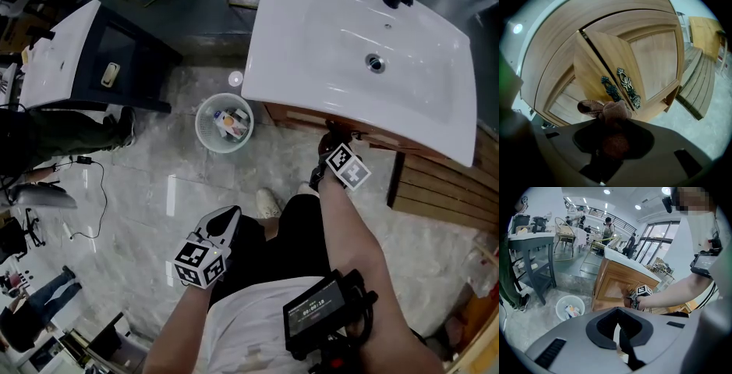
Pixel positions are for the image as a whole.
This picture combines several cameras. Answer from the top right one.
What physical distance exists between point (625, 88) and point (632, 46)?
81 millimetres

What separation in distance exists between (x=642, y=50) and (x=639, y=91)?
0.295ft

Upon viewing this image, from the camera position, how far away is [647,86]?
136 mm

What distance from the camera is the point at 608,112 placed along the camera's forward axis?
82 millimetres

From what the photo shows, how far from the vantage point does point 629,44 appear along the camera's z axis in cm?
7.1

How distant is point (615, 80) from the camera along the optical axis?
0.329 ft

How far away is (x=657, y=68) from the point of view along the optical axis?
0.11 metres

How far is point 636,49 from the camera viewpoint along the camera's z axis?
7.9 cm

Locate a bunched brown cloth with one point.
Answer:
(608, 108)

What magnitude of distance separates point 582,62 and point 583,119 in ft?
0.54

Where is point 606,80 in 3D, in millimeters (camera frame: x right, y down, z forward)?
(-15, -21, 96)

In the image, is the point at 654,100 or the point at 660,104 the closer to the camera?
the point at 654,100

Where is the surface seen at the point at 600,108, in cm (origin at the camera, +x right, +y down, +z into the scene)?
(-2.5, 2.9, 9.2)

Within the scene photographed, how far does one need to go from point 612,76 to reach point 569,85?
0.08 meters

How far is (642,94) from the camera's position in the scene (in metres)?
0.14

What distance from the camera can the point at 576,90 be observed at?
93 millimetres

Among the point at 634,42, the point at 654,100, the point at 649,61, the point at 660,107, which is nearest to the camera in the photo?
the point at 634,42

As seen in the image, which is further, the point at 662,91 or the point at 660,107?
the point at 660,107
